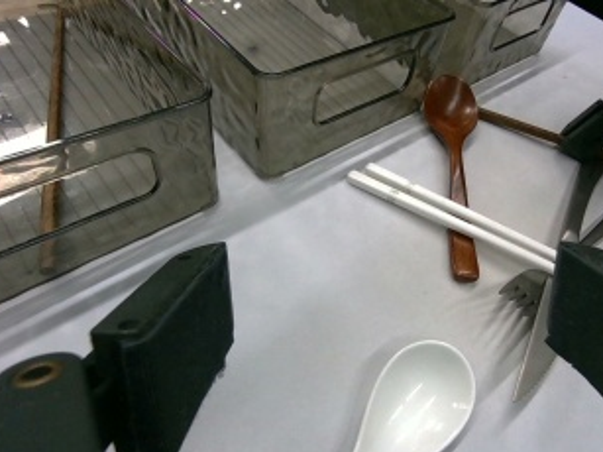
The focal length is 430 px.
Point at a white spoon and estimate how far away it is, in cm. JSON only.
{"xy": [423, 397], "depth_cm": 19.4}
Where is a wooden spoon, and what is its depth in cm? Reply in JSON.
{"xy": [450, 109], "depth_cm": 31.8}
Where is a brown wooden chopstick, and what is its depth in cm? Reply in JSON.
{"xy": [488, 116], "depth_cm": 34.3}
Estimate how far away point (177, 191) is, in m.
0.221
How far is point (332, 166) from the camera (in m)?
0.287
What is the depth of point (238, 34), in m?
0.356
